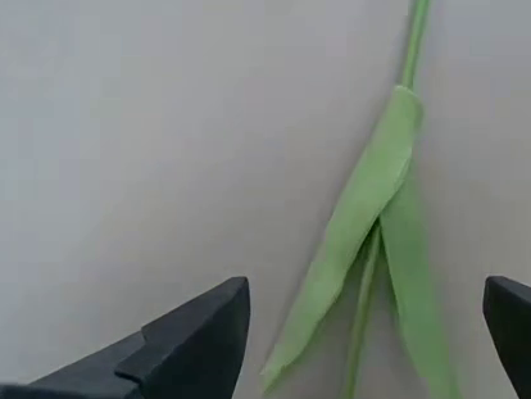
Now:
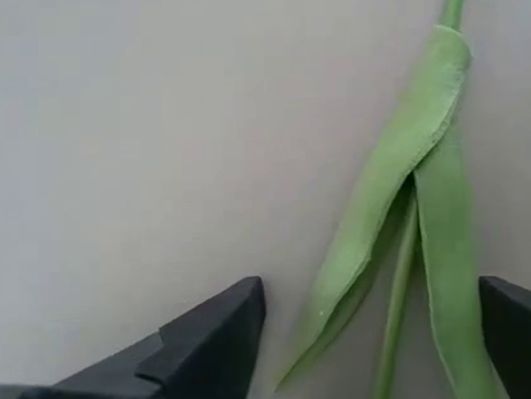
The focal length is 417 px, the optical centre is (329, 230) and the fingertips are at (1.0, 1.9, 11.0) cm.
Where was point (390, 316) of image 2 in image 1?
[356, 323]
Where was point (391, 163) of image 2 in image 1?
[360, 214]
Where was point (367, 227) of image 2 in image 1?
[341, 262]
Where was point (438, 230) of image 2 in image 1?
[401, 263]
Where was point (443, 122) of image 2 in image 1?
[402, 172]
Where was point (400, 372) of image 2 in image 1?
[363, 373]
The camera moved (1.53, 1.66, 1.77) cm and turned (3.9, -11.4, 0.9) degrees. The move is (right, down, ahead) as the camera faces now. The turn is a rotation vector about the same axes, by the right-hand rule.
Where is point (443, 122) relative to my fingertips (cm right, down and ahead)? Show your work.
In image 1: (402, 172)
Lens distortion: small
Corrected for the turn = (402, 172) rotated by (-3.9, 11.4, -0.9) degrees = (490, 196)
Shift in y = 196 − 122 = 74 px
Pixels from centre = 196 − 230 = -34 px
Depth = (focal length × move down − pixels from centre × move ahead) / shift = (417 × 1.66 − (-34) × 1.77) / 74 = (692.22 − (-60.18)) / 74 = 752.4 / 74 = 10.2 cm
Right of the camera = (x − centre x) × depth / focal length = (443 − 329) × 10.2 / 417 = 2.8 cm
Down from the camera = (y − centre y) × depth / focal length = (122 − 230) × 10.2 / 417 = -2.6 cm
Offset = (right, down, depth) − fingertips = (2.8, -2.6, 10.2) − (1.0, 1.9, 11.0) = (1.8, -4.5, -0.8) cm
Would closing now pinch that exact spot? no
